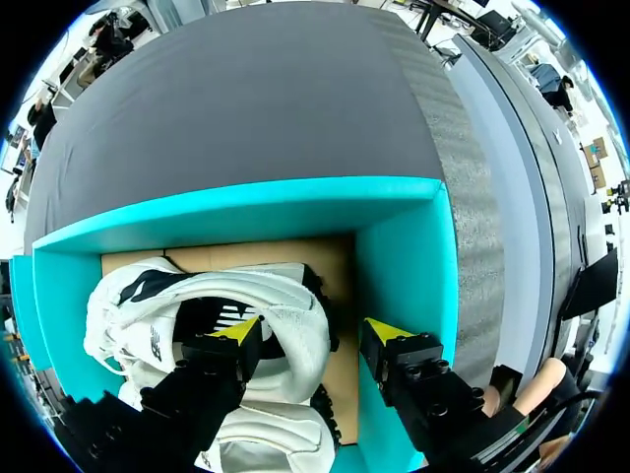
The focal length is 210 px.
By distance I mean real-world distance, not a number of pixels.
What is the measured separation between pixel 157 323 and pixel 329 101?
0.292 metres

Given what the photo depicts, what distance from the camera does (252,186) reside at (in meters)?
0.068

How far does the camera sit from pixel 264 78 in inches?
8.81

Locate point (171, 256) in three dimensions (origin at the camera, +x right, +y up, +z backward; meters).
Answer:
(-0.158, -0.017, -0.193)

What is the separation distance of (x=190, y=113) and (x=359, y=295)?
317 mm

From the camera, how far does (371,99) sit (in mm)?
228

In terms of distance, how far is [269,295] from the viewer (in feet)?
0.365

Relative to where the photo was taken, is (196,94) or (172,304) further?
(196,94)

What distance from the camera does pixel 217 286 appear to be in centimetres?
11.0

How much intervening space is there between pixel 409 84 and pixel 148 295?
0.415m

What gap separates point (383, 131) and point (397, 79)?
13.1 centimetres

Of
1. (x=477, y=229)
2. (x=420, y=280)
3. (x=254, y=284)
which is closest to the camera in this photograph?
(x=420, y=280)

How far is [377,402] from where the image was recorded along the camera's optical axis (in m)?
0.128

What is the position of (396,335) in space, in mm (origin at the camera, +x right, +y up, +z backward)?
(38, -43, -83)

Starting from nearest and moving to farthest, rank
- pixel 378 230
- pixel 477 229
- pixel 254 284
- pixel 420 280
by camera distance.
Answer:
pixel 420 280 < pixel 254 284 < pixel 378 230 < pixel 477 229

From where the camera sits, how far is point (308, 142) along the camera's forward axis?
0.709 ft

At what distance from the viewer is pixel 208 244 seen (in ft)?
0.637

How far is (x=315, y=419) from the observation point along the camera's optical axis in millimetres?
132

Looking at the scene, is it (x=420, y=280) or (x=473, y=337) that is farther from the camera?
(x=473, y=337)

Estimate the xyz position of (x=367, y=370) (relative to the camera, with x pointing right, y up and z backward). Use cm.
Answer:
(5.1, -12.0, -16.3)

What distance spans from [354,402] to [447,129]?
391 millimetres

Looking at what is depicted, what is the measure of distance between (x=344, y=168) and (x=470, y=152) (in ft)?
0.710

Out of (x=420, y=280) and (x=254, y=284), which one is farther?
(x=254, y=284)
